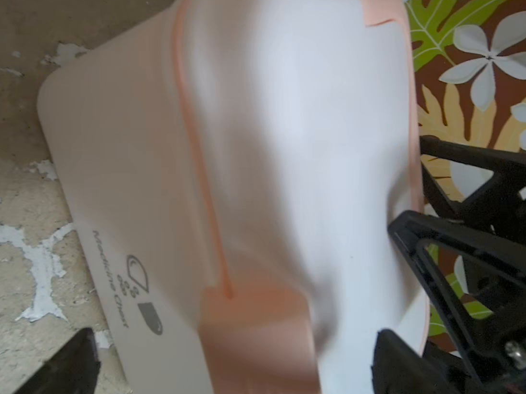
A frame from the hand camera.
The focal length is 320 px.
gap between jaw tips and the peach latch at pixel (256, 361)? 0.3 inches
